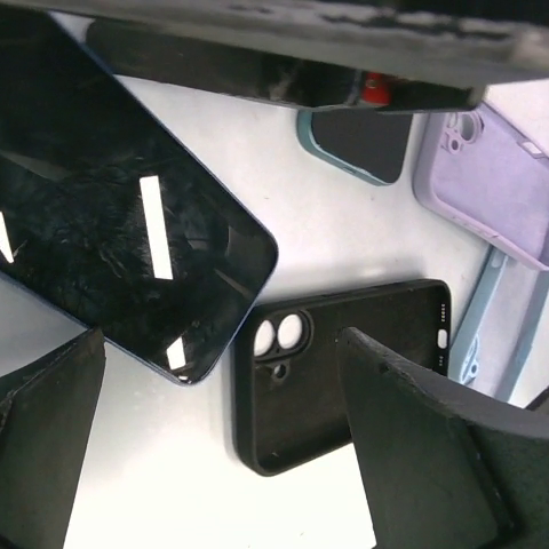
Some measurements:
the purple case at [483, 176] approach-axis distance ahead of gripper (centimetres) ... 14.6
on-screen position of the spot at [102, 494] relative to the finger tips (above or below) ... below
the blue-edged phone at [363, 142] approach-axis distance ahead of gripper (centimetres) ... 10.7
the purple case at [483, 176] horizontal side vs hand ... right
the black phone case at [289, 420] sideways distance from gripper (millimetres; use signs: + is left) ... -33
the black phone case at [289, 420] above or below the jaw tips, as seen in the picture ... below
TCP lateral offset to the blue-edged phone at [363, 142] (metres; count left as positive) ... -0.070
